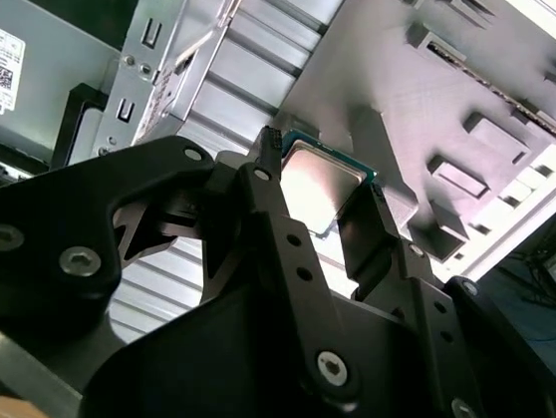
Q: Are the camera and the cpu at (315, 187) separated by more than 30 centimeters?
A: No
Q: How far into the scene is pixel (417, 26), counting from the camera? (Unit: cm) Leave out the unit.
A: 29.4
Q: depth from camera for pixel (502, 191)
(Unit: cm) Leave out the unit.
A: 37.2
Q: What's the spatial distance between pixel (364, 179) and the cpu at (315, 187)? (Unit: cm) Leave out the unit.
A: 1.8
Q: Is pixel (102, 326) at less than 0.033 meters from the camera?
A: No
